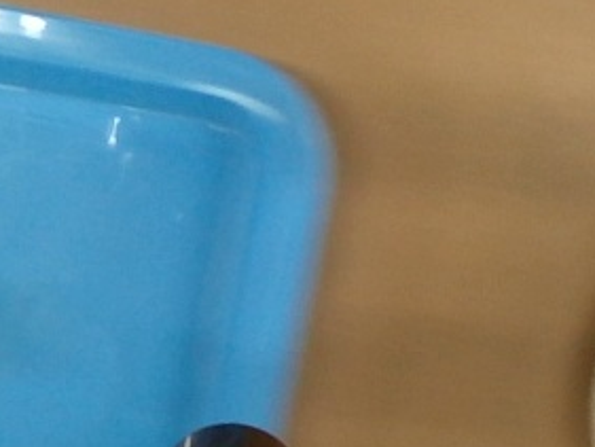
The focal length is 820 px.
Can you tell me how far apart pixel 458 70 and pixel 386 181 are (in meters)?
0.044

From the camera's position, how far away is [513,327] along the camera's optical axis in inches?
12.01

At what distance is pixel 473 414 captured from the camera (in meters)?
0.310

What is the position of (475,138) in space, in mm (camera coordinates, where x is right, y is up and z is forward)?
(62, 29, 289)

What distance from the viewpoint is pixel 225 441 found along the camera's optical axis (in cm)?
15.5

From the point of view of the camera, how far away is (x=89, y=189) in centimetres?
27.4

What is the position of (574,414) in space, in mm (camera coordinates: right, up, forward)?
(107, -74, 316)

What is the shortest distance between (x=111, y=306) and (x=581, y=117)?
0.582 feet

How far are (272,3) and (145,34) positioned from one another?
0.052 metres

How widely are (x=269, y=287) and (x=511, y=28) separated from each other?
0.120 m

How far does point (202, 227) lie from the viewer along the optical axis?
11.10 inches

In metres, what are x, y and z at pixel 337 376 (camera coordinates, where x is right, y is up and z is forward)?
(0.015, -0.056, 0.301)

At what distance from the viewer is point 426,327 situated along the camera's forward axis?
301mm

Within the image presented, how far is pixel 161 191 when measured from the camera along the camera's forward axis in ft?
0.911

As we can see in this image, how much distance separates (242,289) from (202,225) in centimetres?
2.6

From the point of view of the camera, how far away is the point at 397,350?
30.1cm

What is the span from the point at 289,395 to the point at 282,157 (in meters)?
0.093

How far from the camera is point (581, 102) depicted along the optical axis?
291mm
